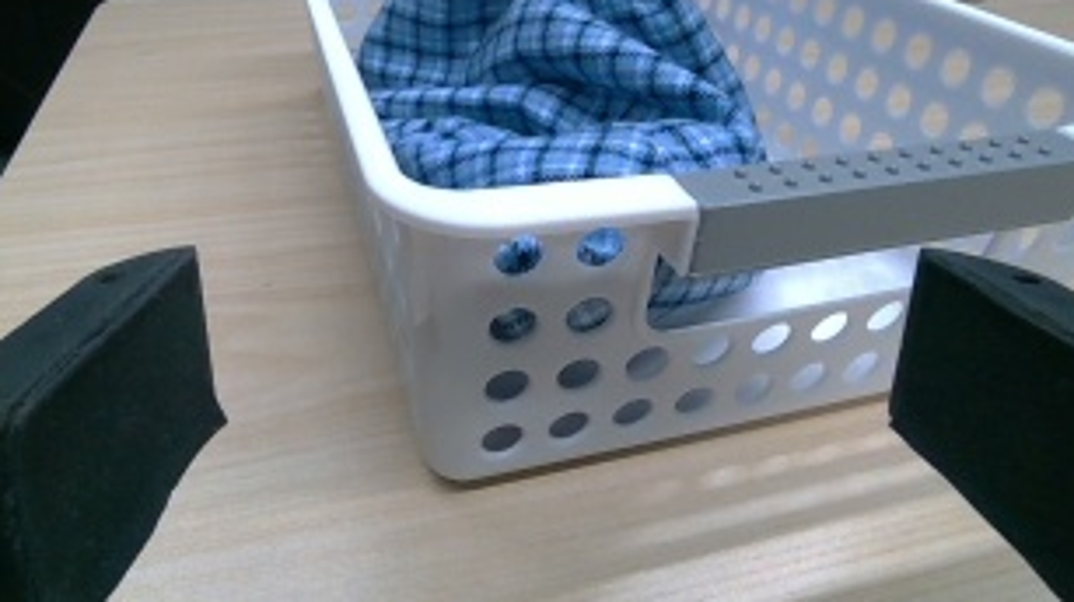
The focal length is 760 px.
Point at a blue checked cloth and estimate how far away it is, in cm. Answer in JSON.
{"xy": [543, 68], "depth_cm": 20.7}
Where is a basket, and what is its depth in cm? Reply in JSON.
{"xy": [977, 169], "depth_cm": 12.4}
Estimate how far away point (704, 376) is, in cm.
15.7
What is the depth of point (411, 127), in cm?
20.3
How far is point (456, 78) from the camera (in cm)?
24.7
